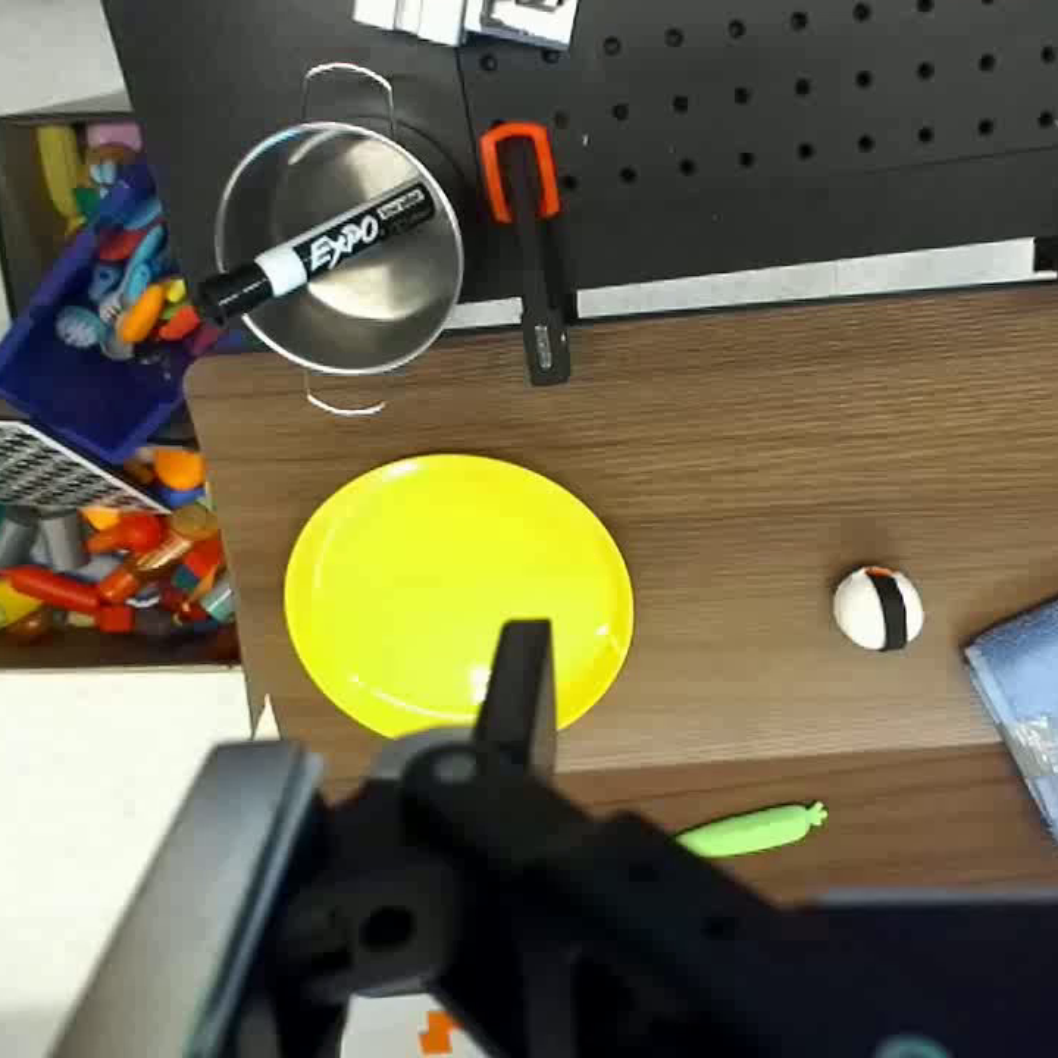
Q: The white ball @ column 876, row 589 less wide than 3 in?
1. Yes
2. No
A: 1
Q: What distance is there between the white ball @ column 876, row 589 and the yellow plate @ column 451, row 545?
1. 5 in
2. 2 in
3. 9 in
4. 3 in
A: 3
